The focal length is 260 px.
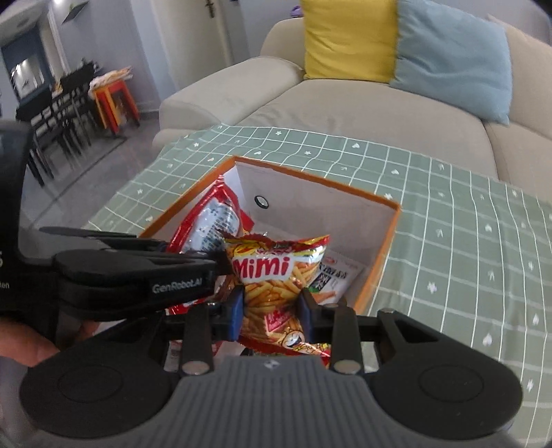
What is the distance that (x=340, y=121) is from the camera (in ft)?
1.935

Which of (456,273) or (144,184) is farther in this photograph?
(144,184)

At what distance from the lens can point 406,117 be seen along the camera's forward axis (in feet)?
1.882

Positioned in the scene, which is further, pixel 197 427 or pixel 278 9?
pixel 278 9

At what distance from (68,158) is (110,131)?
28.02 inches

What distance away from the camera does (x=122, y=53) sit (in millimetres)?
1683

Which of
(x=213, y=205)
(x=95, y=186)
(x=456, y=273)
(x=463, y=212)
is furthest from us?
(x=95, y=186)

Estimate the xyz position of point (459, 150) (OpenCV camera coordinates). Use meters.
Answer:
(0.434, -0.189, 0.465)

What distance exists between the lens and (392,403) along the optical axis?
0.137 ft

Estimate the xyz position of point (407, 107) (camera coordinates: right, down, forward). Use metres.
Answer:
(0.392, -0.361, 0.612)

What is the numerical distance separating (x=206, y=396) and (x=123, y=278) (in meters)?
0.064

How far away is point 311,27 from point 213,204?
101.2 cm

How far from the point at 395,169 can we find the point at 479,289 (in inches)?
10.96

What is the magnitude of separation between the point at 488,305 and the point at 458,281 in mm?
59

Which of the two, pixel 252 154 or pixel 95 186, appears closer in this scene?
pixel 252 154

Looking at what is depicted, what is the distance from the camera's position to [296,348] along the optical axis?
13.4cm

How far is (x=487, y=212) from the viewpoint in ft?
1.127

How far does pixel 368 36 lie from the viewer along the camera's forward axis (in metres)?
0.695

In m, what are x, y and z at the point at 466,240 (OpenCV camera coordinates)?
(0.297, 0.013, 0.315)

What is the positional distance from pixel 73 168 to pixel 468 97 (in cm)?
286.2

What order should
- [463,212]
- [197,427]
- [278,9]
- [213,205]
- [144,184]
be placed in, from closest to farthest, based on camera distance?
[197,427], [213,205], [463,212], [144,184], [278,9]

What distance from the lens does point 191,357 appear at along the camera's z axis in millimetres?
60

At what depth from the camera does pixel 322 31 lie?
768 millimetres
